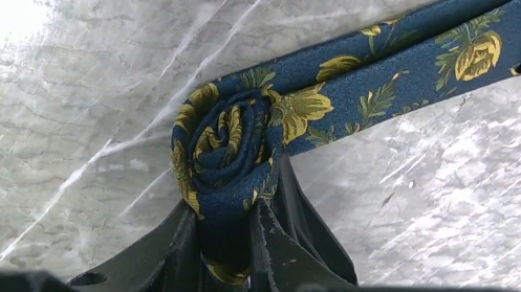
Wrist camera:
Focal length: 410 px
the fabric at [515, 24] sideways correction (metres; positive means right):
+0.12
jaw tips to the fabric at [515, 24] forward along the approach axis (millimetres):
80
